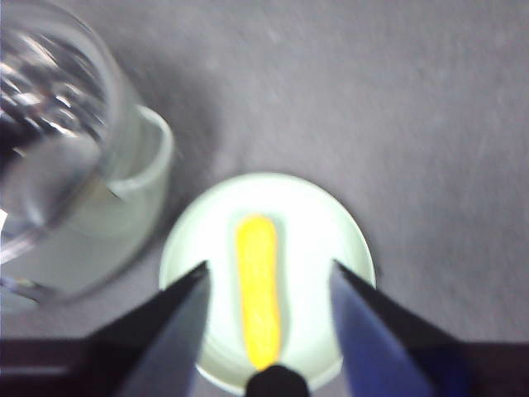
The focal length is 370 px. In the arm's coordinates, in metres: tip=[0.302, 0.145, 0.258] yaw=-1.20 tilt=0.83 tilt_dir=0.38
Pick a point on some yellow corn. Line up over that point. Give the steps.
Yellow corn: pixel (256, 239)
Spot straight below the gripper: (270, 337)
Error right in the picture: about -0.014 m
Error up in the picture: about 0.084 m
Picture right, in the arm's axes = (cos(yaw), sin(yaw)) = (cos(-1.20), sin(-1.20)) = (0.362, -0.932)
Picture up, in the arm's axes = (-sin(yaw), cos(yaw)) = (0.932, 0.362)
Move = error right * picture right + error up * picture up = -0.014 * (0.362, -0.932) + 0.084 * (0.932, 0.362) = (0.073, 0.043) m
Goal = tip + move = (0.302, 0.145) + (0.073, 0.043) = (0.375, 0.188) m
Distance to move = sqrt(0.073^2 + 0.043^2) = 0.085 m
Already lined up (within 0.02 m)? 0.085 >= 0.02, so no
